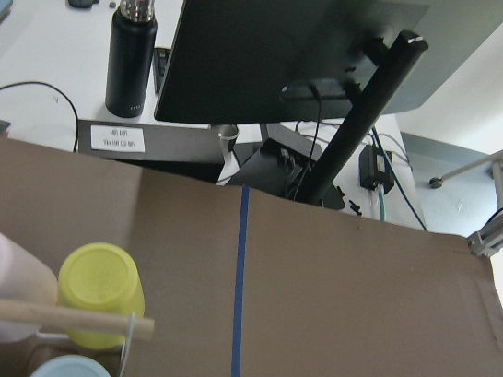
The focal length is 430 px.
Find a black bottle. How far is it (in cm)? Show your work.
Location: (133, 31)
Endpoints: (109, 55), (151, 59)
Size in pixels = √((151 - 109)² + (59 - 55)²) = 42 px
True size ≈ 6.7 cm
Depth = focal length × true size / size in pixels = 430 × 6.7 / 42 = 68.6 cm
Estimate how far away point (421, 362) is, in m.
0.52
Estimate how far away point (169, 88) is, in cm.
55.2
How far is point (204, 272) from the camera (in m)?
0.52
